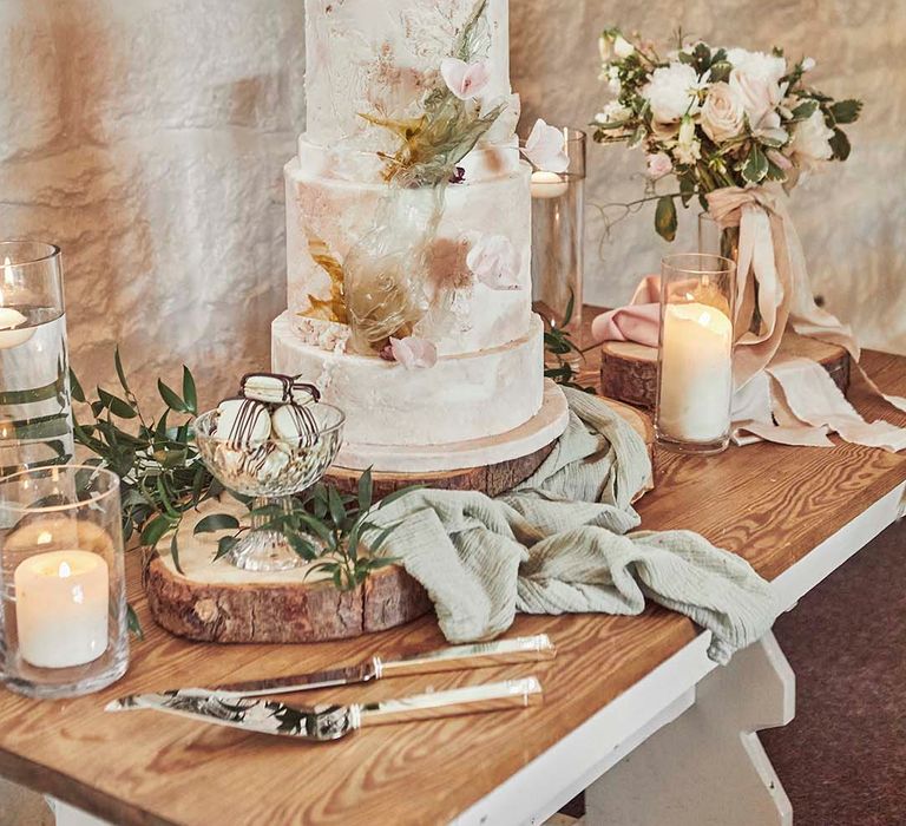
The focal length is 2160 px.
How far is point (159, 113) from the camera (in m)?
2.508
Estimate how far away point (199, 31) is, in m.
2.539
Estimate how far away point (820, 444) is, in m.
2.163
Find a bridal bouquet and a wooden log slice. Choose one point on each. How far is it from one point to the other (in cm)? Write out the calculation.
Bridal bouquet: pixel (717, 118), depth ≈ 224.5 cm
Wooden log slice: pixel (478, 474), depth ≈ 186.3 cm
Difference across the image ≈ 44.0 cm
Depth difference = 224.5 - 186.3 = 38.2 cm
Total distance = √(difference across the image² + depth difference²) = √(44.0² + 38.2²) = 58.3 cm
